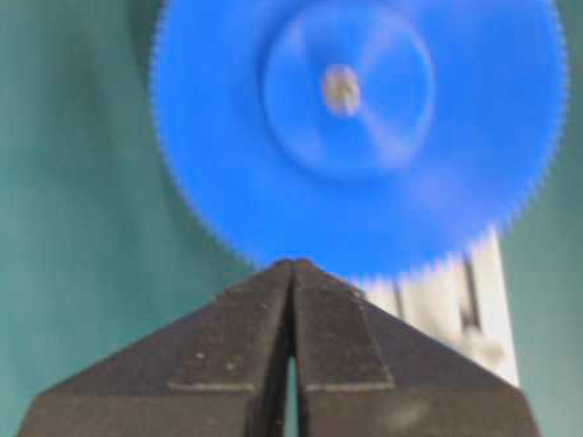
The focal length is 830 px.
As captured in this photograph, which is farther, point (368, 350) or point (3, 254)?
point (3, 254)

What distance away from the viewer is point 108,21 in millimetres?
343

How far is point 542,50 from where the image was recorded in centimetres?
29.5

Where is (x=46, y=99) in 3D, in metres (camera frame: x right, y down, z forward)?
(-0.103, -0.050, 0.350)

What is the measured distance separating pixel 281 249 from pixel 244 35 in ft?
0.26

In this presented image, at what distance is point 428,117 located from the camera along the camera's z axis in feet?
0.99

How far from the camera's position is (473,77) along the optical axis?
301 mm

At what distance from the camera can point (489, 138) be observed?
301mm

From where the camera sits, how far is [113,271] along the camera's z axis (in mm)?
350

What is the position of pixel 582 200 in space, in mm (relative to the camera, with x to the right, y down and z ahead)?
(118, -7, 335)

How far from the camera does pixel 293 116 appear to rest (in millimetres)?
306

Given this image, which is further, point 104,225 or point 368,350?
point 104,225

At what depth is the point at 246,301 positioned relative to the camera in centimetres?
13.1

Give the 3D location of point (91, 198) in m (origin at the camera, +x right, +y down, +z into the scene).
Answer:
(-0.084, -0.008, 0.349)

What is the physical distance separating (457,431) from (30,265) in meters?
0.30

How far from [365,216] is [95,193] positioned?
0.386 ft

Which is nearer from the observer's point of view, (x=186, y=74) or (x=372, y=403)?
(x=372, y=403)

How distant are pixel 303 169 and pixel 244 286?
170mm

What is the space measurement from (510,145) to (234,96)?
0.10 metres

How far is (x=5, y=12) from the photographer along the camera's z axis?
34.8 centimetres

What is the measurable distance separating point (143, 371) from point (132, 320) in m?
0.25
